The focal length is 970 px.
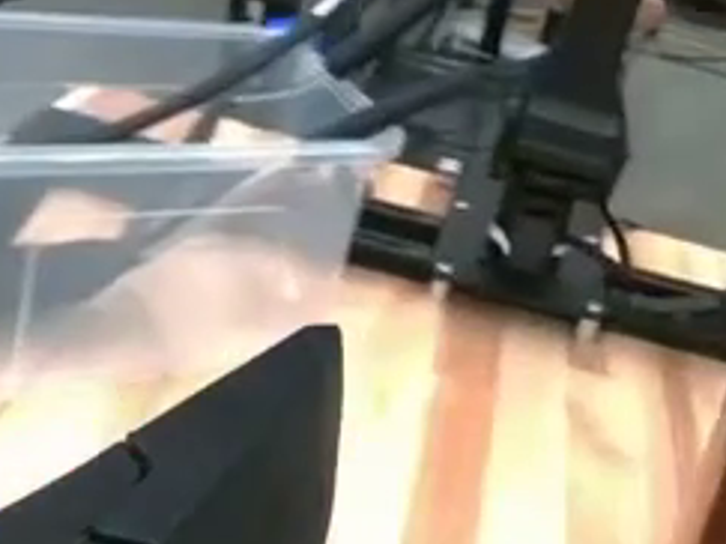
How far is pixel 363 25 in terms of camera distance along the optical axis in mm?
592

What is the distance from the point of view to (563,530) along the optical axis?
0.506 meters

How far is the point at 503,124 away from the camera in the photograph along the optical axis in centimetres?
63.6

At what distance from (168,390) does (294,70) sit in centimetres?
20.4

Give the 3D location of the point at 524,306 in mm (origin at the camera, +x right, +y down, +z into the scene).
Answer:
(115, 24, 678)

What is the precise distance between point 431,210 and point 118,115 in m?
0.272

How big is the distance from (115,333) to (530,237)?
28.6 centimetres

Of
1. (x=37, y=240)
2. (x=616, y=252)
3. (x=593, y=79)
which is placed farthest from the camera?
(x=616, y=252)

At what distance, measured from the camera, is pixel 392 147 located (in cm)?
52.4

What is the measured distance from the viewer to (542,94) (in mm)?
607

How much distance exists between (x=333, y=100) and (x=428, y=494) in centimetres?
22.8

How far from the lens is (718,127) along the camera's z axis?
3.554m

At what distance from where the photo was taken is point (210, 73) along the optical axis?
623 mm

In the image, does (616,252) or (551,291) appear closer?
(551,291)

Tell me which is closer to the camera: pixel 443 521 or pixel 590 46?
pixel 443 521

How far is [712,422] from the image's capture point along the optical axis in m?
0.609

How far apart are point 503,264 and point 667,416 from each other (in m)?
0.155

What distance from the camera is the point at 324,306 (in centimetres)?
58.1

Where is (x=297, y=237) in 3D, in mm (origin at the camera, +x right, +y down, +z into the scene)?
(-34, -19, 539)

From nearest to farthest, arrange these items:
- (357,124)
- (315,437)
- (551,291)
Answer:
(315,437) < (357,124) < (551,291)

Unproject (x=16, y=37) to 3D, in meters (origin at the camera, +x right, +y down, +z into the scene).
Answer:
(-0.193, -0.133, 0.565)

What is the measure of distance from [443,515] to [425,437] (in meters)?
0.058

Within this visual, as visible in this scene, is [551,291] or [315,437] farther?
[551,291]
